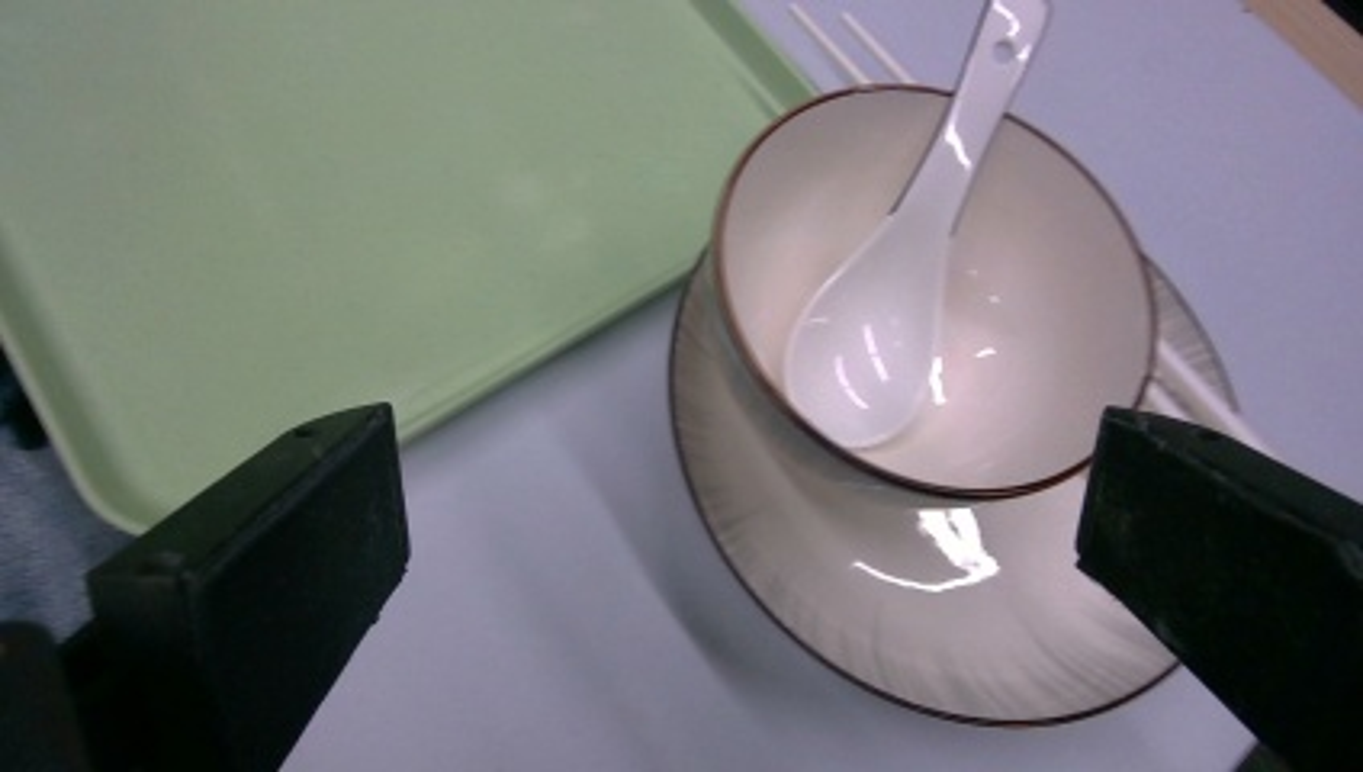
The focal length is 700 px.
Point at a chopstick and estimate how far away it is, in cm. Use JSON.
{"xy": [1181, 394], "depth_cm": 23.0}
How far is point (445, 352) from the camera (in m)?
0.218
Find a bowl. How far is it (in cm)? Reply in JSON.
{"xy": [1049, 313], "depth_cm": 20.4}
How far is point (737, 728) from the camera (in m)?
0.194
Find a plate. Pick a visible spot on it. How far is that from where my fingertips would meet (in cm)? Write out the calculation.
Where the fingertips would meet: at (735, 426), depth ≈ 11.2 cm
Plate: at (930, 590), depth ≈ 20.1 cm
Forward = object depth - fingertip depth = 20.1 - 11.2 = 8.9 cm
Right of the fingertips ≈ 6.3 cm
Down from the fingertips ≈ 5.3 cm
Total distance = sqrt(forward^2 + right^2 + down^2) = sqrt(8.9^2 + 6.3^2 + 5.3^2) = 12.1 cm
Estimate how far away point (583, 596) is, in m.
0.201
